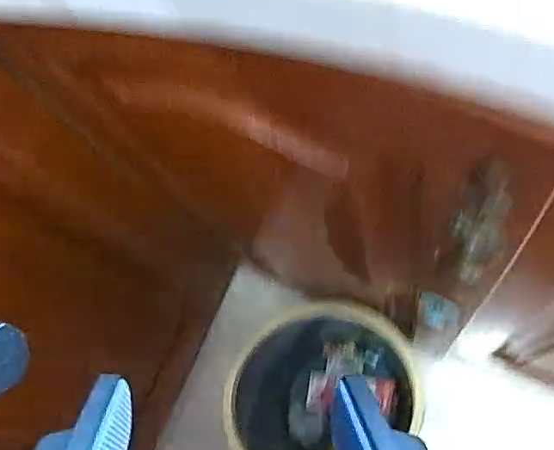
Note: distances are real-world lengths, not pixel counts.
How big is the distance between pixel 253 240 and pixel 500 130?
466mm

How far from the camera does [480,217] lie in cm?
23.6

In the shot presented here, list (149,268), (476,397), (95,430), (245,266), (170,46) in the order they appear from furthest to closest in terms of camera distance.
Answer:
(245,266), (476,397), (149,268), (170,46), (95,430)

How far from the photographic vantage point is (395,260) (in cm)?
38.8

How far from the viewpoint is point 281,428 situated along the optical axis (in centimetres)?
76.4

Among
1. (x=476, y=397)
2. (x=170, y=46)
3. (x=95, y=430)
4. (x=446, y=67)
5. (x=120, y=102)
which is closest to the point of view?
(x=95, y=430)

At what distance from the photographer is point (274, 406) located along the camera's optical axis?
0.751 metres

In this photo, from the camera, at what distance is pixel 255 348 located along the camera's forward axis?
0.630 metres

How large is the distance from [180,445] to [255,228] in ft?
1.616

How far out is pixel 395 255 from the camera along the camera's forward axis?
377mm

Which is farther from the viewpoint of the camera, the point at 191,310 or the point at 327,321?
the point at 191,310

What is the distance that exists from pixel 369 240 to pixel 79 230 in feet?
0.955

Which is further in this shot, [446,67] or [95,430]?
[446,67]

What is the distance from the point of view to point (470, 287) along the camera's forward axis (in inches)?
14.24

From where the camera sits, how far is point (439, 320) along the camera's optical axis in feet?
1.657

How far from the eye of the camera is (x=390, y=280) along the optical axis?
1.518 feet

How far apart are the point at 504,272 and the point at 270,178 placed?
0.531 ft

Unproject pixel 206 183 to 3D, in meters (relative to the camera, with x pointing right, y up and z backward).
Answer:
(-0.060, 0.036, -0.448)

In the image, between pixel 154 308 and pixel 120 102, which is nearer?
pixel 120 102

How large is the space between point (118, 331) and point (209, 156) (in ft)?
1.128

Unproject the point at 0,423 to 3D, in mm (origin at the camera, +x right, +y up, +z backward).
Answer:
(-279, -202, -454)

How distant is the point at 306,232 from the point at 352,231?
0.266ft

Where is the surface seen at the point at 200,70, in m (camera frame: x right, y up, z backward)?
(-0.034, 0.070, -0.229)
